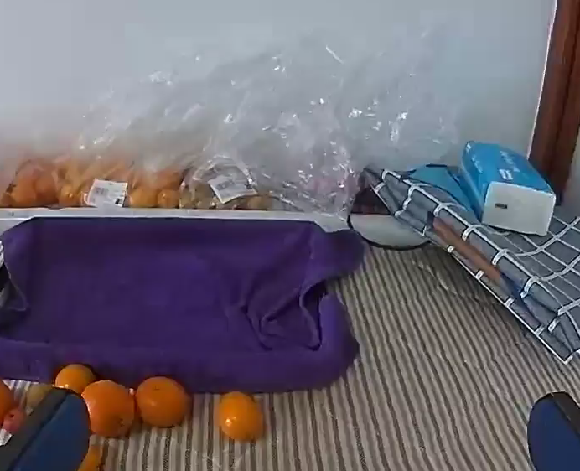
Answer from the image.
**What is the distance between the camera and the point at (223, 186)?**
~61.7 cm

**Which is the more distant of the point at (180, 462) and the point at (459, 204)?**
the point at (459, 204)

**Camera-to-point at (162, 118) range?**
~65.0 cm

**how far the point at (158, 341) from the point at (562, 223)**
~49.9 cm

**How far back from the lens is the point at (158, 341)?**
~43.8 cm

